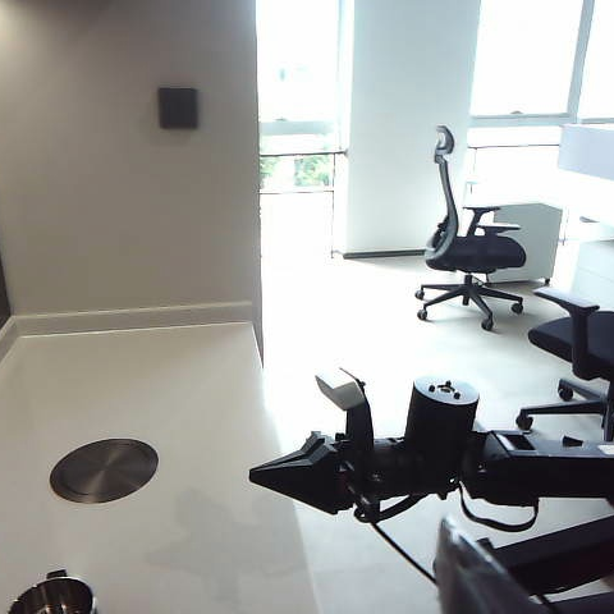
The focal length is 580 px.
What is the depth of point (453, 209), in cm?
314.7
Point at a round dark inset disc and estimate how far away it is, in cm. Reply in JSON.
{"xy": [102, 472], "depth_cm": 92.3}
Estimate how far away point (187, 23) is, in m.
1.221
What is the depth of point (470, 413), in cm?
56.2
